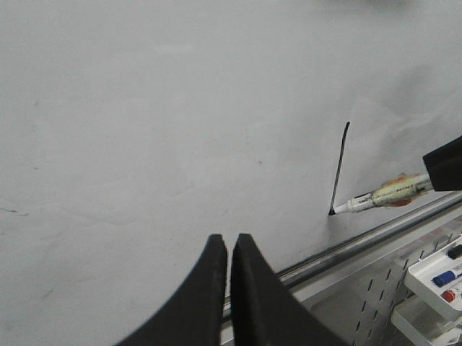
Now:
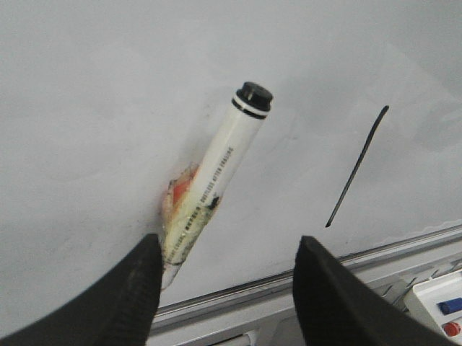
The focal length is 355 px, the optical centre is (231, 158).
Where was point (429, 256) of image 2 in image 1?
[412, 236]
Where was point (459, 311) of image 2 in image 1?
[451, 282]
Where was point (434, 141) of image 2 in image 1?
[386, 140]
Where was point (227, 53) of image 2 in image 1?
[254, 104]
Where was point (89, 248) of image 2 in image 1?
[182, 246]
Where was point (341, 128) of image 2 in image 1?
[324, 140]
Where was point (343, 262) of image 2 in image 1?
[347, 246]
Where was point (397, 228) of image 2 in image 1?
[379, 211]
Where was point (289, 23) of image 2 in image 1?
[284, 82]
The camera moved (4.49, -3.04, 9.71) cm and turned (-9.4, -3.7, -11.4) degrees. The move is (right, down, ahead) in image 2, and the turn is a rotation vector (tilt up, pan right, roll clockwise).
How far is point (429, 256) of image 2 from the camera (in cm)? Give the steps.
Same point in image 1: (412, 236)
Lens distortion: small
Corrected for the turn = (412, 236) rotated by (9.4, 3.7, 11.4) degrees = (422, 215)
Shift in y = 215 - 256 = -41 px
Pixels from centre = 215 - 158 = 57 px
Depth = (focal length · move down - pixels from centre · move ahead) / shift = (355 · (-3.04) - 57 · 9.71) / (-41) = (-1079.2 - 553.47) / (-41) = -1632.67 / (-41) = 39.8 cm
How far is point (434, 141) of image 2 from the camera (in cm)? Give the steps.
Same point in image 1: (386, 140)
Lens distortion: small
Corrected for the turn = (386, 140) rotated by (9.4, 3.7, 11.4) degrees = (423, 115)
Shift in y = 115 - 141 = -26 px
Pixels from centre = 115 - 158 = -43 px
Depth = (focal length · move down - pixels from centre · move ahead) / shift = (355 · (-3.04) - (-43) · 9.71) / (-26) = (-1079.2 - (-417.53)) / (-26) = -661.67 / (-26) = 25.4 cm
